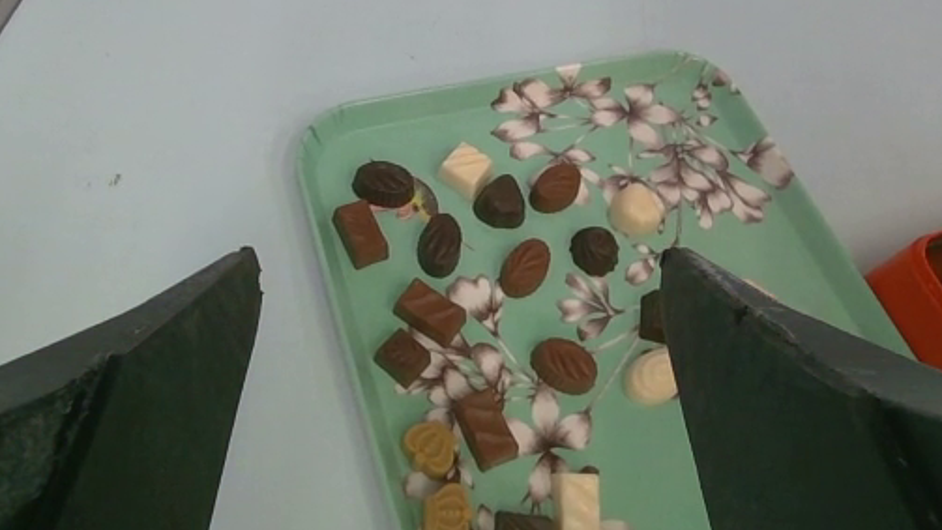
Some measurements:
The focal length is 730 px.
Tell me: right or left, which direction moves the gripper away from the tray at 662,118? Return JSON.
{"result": "left"}
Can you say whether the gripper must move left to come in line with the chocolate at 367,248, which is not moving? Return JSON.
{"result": true}
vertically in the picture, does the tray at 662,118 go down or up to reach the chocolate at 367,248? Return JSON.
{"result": "down"}
